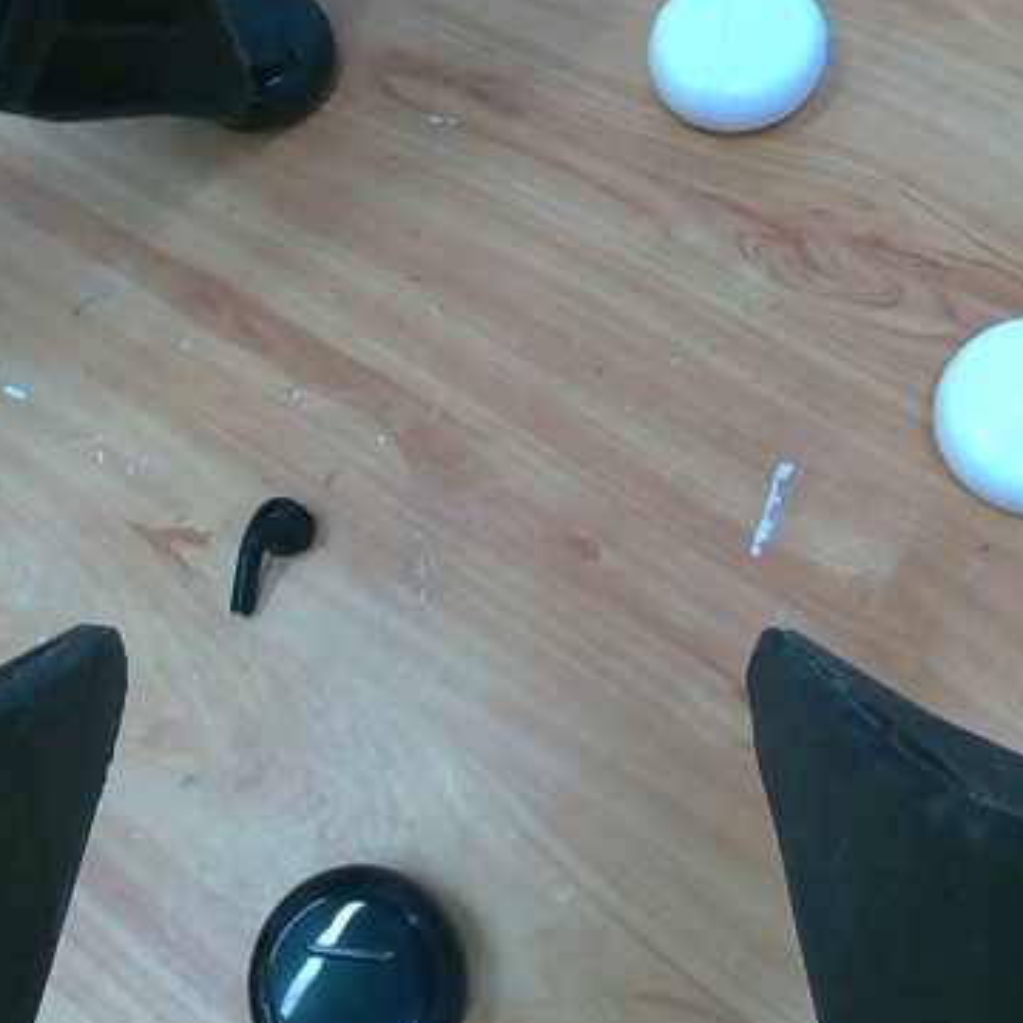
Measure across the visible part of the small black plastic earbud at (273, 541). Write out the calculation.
Real size ≈ 2.8 cm
Edge pixels: (233, 588), (303, 507)
Apparent size = √((303 − 233)² + (588 − 507)²) = 107 px
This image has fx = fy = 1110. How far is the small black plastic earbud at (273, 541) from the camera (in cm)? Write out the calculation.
Distance = focal length × real size ÷ apparent size = 1110 × 2.8 ÷ 107 = 29.0 cm
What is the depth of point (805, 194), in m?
0.306
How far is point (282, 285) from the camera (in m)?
0.325
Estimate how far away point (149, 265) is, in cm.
33.6
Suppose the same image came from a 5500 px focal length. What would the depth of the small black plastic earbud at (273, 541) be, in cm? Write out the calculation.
Distance = focal length × real size ÷ apparent size = 5500 × 2.8 ÷ 107 = 143.9 cm
